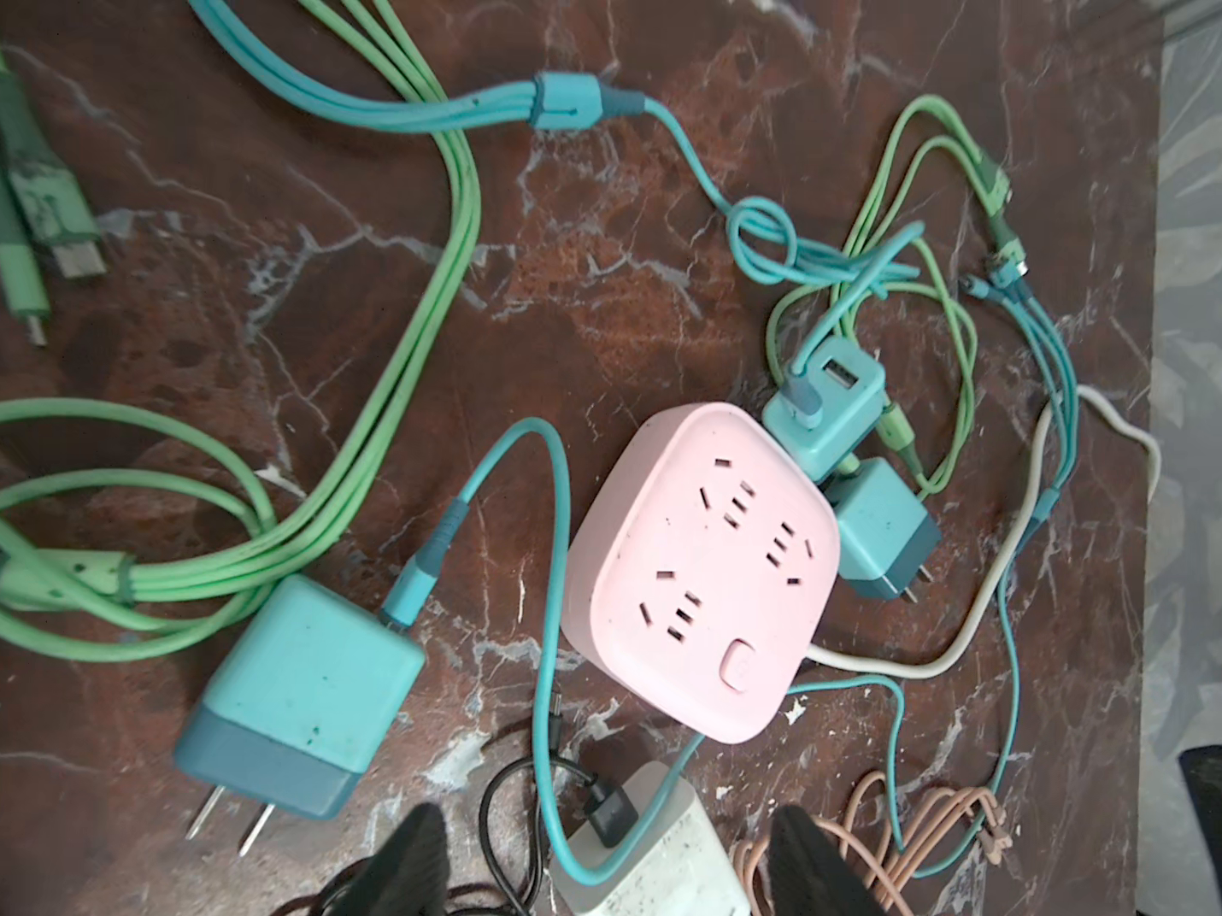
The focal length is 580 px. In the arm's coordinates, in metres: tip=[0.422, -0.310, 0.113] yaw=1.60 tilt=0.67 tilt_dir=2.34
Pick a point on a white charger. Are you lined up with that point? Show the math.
White charger: at (649, 895)
Where the gripper would land, going straight down: (436, 672)
Offset right in the image: about 0.062 m
Offset up in the image: about -0.072 m
Image right, in the arm's axes = (cos(yaw), sin(yaw)) = (cos(1.60), sin(1.60)) = (-0.029, 1.000)
Image up, in the arm's axes = (-sin(yaw), cos(yaw)) = (-1.000, -0.029)
Move = offset right * image right + offset up * image up = 0.062 * (-0.029, 1.000) + (-0.072) * (-1.000, -0.029) = (0.070, 0.064) m
Target = tip + move = (0.422, -0.310) + (0.070, 0.064) = (0.492, -0.246) m
Length of the move = sqrt(0.070^2 + 0.064^2) = 0.095 m
Lined up (within 0.02 m)? 0.095 >= 0.02, so no
